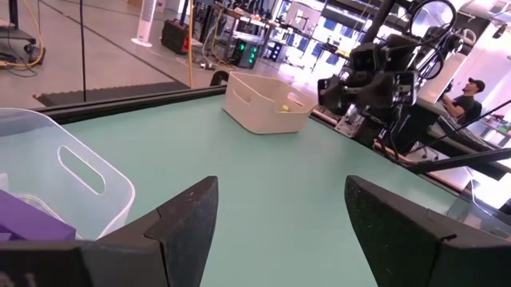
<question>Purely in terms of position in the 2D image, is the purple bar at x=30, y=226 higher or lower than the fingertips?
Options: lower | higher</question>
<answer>lower</answer>
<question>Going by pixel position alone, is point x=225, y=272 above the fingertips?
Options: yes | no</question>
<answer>no</answer>
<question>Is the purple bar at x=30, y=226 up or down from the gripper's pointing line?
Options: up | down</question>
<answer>down</answer>
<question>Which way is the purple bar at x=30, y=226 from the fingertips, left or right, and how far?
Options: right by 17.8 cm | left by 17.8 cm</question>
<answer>left by 17.8 cm</answer>
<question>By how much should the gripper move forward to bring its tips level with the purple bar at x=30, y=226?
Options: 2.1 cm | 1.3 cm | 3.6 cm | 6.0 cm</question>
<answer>6.0 cm</answer>
